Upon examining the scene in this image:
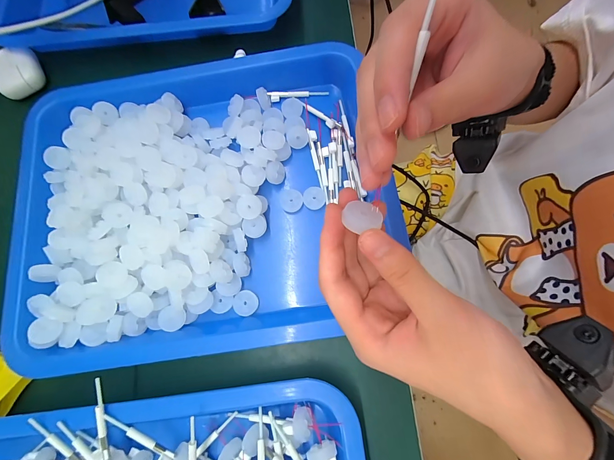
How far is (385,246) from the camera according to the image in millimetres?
138

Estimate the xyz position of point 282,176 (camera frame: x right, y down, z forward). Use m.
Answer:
(-0.023, -0.050, 0.265)

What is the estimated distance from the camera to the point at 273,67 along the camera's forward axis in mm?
273

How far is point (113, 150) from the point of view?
0.254 m

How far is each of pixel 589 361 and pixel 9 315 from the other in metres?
0.423

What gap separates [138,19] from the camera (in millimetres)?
311

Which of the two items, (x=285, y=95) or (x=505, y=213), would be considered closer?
(x=285, y=95)

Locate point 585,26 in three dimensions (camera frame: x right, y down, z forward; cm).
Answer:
(23.4, -17.1, 24.0)

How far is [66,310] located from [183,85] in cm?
22.3

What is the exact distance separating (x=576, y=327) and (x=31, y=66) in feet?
1.755

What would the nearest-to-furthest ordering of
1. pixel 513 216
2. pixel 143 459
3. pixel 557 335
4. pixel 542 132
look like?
pixel 557 335, pixel 143 459, pixel 542 132, pixel 513 216

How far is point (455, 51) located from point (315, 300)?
0.192 meters

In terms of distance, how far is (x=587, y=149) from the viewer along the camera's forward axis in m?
0.259

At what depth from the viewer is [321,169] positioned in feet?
0.880

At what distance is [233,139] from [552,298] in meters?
0.342

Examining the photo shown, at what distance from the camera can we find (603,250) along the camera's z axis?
22.7 centimetres

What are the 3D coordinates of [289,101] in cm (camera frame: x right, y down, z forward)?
(-1.8, -12.9, 28.7)

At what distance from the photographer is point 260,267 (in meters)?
0.257

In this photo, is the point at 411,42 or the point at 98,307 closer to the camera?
the point at 411,42

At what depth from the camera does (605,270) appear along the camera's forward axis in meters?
0.224

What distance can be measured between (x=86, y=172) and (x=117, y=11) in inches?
7.13

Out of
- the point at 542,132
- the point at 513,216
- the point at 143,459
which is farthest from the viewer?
the point at 513,216

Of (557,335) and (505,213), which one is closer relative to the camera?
(557,335)
